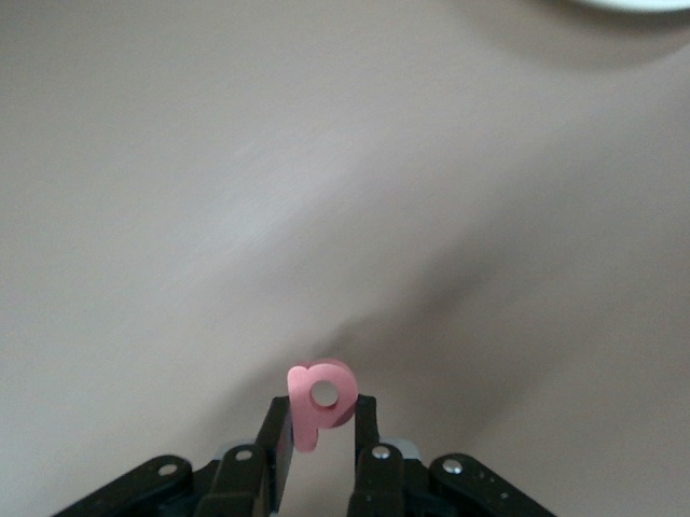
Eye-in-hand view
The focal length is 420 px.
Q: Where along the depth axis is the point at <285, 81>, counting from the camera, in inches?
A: 8 inches
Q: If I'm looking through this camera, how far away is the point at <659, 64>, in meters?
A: 0.21 meters
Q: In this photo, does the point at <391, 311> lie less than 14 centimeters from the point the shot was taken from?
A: nope
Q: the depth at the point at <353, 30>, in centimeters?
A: 21 centimeters
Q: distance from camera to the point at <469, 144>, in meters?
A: 0.21 meters
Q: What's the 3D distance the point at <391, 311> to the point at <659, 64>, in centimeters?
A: 19 centimeters
